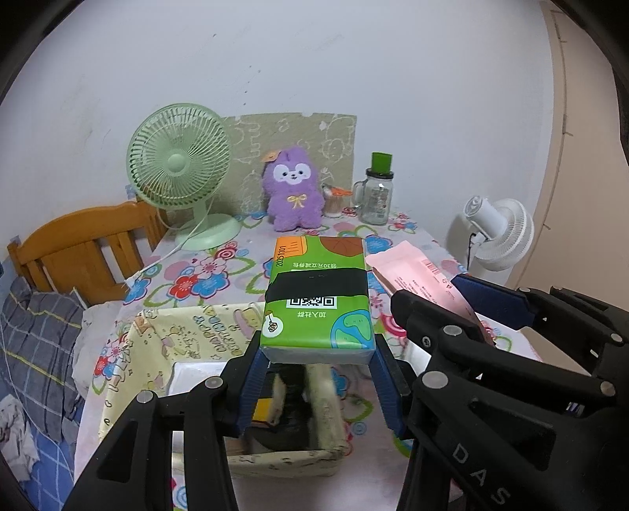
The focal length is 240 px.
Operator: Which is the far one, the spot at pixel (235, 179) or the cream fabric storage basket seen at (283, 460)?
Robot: The spot at pixel (235, 179).
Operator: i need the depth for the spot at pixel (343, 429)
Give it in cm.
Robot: 14.1 cm.
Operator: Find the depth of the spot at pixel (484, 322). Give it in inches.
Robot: 13.4 in.
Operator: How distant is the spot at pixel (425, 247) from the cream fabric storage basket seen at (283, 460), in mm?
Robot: 536 mm.
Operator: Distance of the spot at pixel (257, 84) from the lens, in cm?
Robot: 46.7 cm.
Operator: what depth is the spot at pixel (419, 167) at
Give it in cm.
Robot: 69.6 cm.
